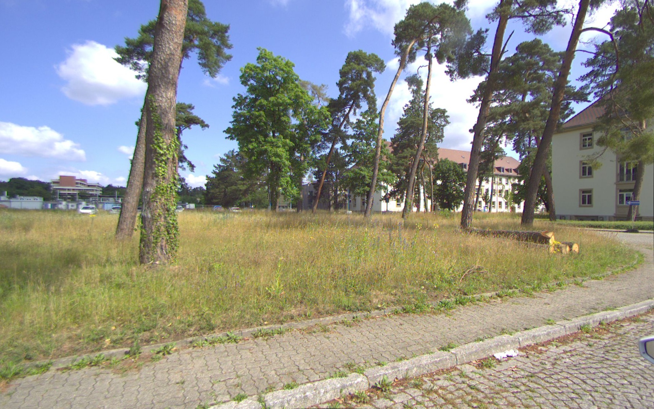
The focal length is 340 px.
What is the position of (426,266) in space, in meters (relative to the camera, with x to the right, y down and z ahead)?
(1.83, 1.08, 6.32)

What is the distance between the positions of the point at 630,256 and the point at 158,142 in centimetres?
1251

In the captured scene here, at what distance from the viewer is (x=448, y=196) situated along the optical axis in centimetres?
7447

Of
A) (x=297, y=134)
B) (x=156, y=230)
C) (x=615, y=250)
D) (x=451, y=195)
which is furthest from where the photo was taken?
(x=451, y=195)

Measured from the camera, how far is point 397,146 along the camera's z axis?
210ft

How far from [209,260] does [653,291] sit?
8164 mm

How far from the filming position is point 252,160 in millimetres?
36997

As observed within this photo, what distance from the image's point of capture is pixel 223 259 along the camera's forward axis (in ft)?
20.6

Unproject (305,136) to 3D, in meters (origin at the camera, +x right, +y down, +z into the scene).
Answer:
(-2.80, -8.02, 39.73)

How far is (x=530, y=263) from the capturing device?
7.28 meters

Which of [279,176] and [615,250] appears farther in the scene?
[279,176]

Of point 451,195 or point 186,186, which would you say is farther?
point 451,195

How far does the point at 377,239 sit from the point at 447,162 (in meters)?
71.6

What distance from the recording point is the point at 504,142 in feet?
246

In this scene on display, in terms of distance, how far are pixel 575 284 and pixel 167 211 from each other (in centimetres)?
787

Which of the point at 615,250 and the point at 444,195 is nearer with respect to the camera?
the point at 615,250

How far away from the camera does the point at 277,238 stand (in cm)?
901

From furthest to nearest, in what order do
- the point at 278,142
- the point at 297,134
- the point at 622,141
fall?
the point at 297,134
the point at 278,142
the point at 622,141

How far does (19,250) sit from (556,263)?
1183cm

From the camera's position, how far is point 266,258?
22.1ft

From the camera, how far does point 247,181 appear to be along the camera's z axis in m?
66.1

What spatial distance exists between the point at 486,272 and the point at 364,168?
114 feet

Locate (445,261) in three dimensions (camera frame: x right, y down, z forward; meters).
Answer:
(2.23, 1.02, 6.48)
